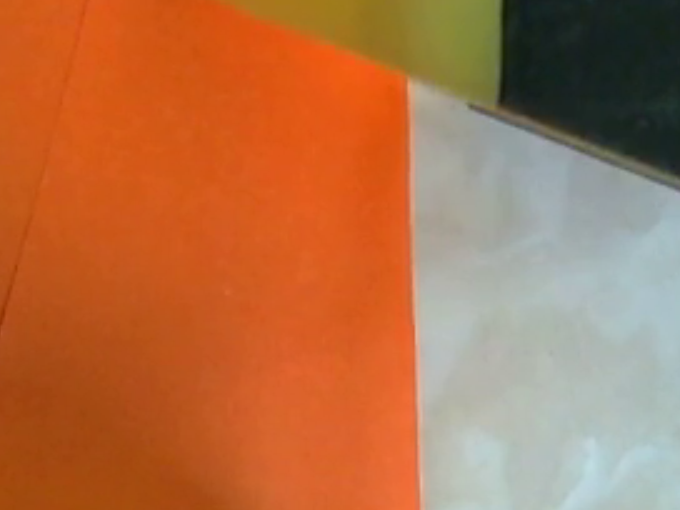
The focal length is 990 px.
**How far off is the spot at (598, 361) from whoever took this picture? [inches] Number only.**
5.2

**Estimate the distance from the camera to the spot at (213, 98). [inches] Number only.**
3.6

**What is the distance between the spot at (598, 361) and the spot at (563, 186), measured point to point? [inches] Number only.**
0.9

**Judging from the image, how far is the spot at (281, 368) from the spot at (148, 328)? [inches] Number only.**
0.6

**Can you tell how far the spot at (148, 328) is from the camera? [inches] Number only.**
3.4

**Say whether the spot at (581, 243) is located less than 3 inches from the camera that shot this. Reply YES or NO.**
NO.

